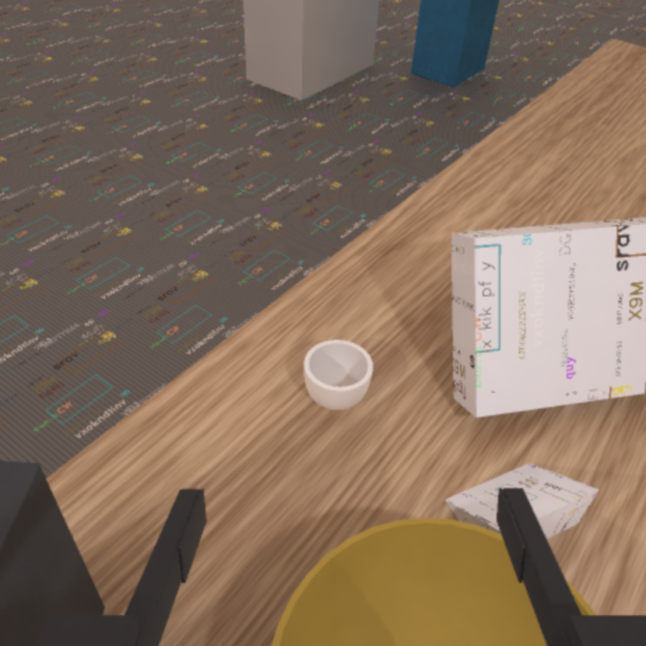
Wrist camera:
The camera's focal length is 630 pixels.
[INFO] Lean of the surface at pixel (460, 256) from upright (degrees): 0
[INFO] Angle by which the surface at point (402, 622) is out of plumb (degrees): 52
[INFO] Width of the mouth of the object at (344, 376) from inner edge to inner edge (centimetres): 4.1
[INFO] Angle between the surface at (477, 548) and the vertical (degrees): 18
